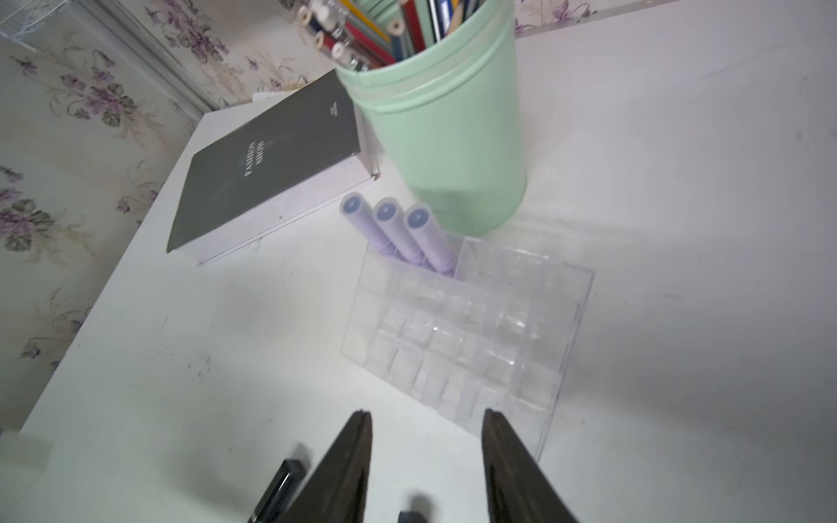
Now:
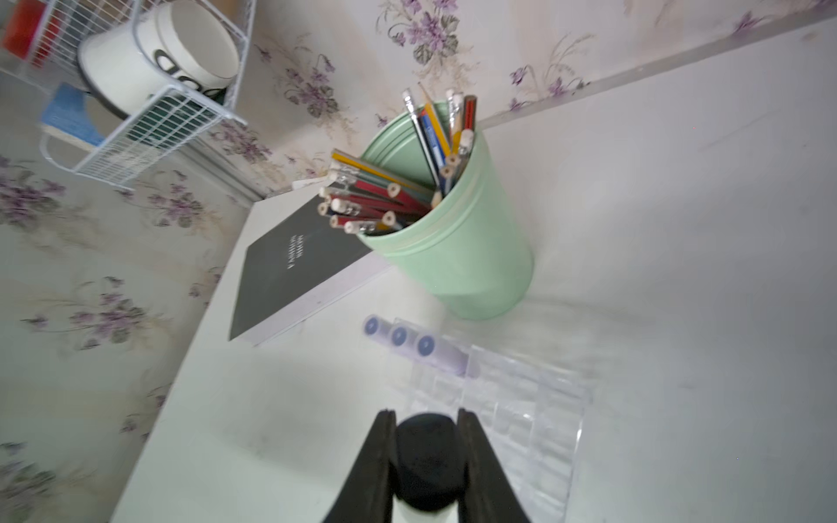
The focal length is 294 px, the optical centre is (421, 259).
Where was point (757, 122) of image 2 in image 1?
[762, 54]
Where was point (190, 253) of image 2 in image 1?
[119, 158]
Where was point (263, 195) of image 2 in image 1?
[215, 107]
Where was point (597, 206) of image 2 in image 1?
[596, 128]
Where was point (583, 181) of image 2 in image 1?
[584, 103]
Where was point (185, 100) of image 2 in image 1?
out of view
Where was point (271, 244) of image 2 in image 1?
[224, 150]
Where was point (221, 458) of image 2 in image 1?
[153, 381]
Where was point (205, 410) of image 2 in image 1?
[135, 333]
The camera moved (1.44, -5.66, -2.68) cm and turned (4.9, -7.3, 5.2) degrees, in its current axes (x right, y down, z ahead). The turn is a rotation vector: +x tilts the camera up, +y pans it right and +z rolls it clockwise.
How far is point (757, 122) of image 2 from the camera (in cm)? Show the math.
In image 1: (762, 54)
Lens distortion: small, but non-square pixels can throw off triangulation
Depth ≈ 24.2 cm
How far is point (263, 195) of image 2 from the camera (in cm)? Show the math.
In image 1: (215, 107)
Lens distortion: small, but non-square pixels can throw off triangulation
Depth ≈ 69.1 cm
